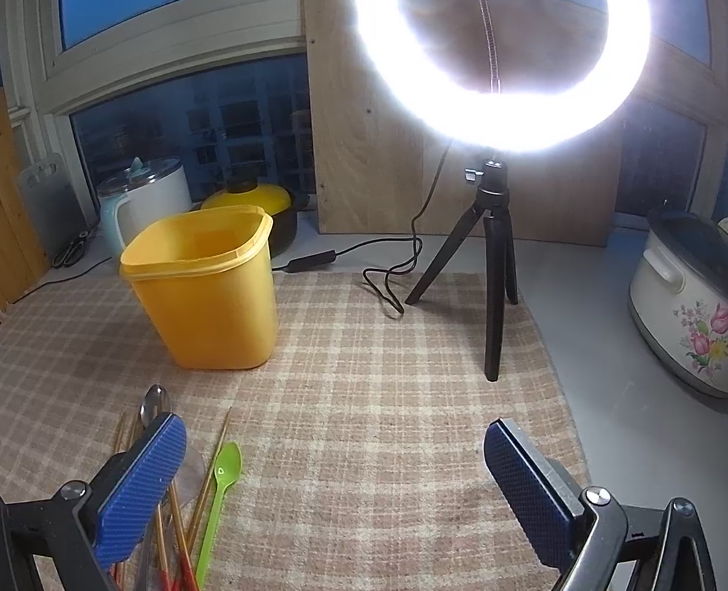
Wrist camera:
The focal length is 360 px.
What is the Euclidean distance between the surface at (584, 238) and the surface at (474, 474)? 20.4 inches
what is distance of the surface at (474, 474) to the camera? 10.4 inches
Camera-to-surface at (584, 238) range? 22.8 inches
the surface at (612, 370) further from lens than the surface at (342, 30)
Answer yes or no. No
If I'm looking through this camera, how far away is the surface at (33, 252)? 20.7 inches
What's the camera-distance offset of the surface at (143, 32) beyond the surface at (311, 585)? 9.5 inches
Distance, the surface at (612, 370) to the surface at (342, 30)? 23.1 inches
